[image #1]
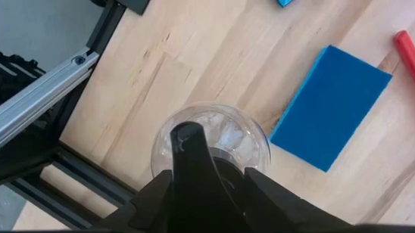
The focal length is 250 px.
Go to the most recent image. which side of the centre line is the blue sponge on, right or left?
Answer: right
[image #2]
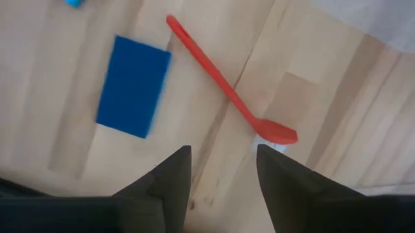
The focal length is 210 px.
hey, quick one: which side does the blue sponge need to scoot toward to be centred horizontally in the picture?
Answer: right
